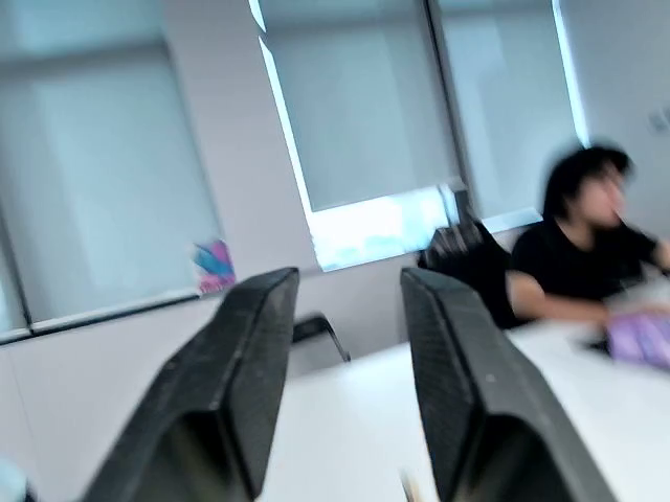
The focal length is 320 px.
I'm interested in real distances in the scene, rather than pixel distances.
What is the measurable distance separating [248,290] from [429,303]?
1.66 inches

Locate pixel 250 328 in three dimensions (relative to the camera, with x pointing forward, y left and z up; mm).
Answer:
(65, 18, -13)

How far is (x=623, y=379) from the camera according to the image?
1.850 ft

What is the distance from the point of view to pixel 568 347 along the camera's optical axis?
72.4cm

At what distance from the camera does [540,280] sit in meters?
1.02

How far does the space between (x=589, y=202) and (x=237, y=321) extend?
48.21 inches

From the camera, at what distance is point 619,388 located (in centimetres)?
54.0

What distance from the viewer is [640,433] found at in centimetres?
43.0

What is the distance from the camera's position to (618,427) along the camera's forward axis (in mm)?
452

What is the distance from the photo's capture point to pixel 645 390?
1.701ft

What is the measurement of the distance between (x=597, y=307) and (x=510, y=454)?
984 millimetres

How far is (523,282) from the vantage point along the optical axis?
0.99 metres

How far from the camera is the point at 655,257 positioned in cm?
102.8

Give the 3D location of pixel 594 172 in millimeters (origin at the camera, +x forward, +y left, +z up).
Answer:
(961, -773, 290)

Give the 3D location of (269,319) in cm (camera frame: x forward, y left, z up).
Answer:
(7.3, 1.6, -1.2)

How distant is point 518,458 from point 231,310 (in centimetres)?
6.0
